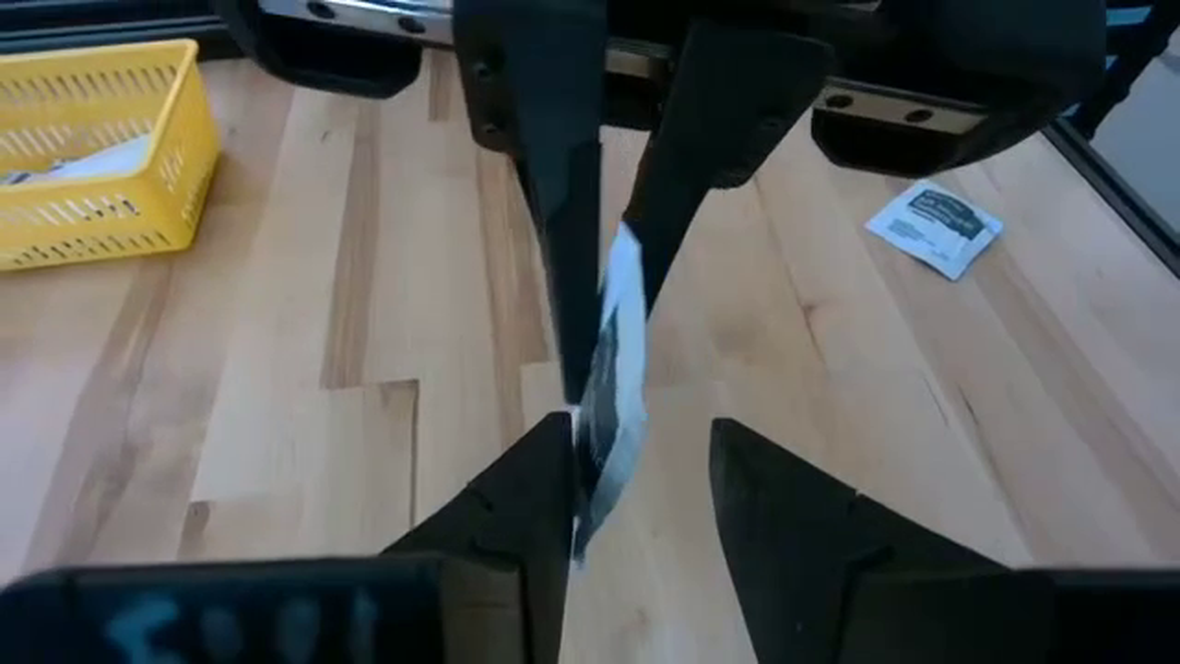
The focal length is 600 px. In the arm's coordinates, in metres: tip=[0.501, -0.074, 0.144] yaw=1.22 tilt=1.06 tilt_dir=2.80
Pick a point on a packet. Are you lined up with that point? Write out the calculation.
Packet: pixel (609, 377)
Where the gripper would land if lowered vertically: (631, 629)
Gap right in the image: about -0.007 m
Gap up in the image: about 0.006 m
Image right, in the arm's axes = (cos(yaw), sin(yaw)) = (cos(1.22), sin(1.22)) = (0.344, 0.939)
Image up, in the arm's axes = (-sin(yaw), cos(yaw)) = (-0.939, 0.344)
Move = gap right * image right + gap up * image up = -0.007 * (0.344, 0.939) + 0.006 * (-0.939, 0.344) = (-0.008, -0.005) m
Target = tip + move = (0.501, -0.074) + (-0.008, -0.005) = (0.493, -0.079) m
Length of the move = sqrt((-0.008)^2 + (-0.005)^2) = 0.009 m
Lined up (within 0.02 m)? 0.009 < 0.02, so yes
